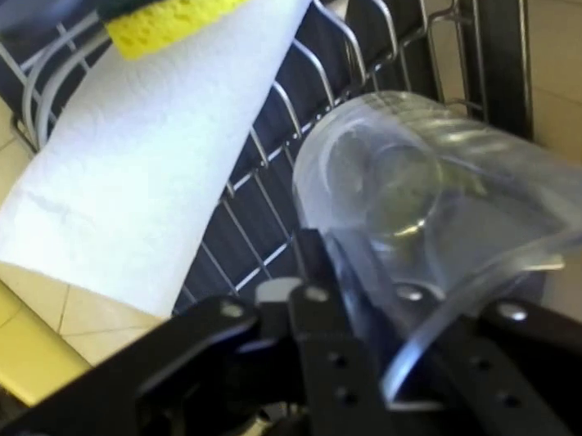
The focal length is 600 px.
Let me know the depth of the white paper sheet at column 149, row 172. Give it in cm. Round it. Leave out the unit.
25
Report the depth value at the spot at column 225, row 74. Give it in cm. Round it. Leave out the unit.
27
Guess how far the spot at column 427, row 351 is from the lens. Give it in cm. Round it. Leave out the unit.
11
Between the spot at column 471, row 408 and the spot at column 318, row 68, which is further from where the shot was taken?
spot at column 318, row 68
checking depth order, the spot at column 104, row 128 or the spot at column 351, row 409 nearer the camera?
spot at column 351, row 409
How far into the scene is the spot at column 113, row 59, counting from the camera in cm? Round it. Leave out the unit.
26
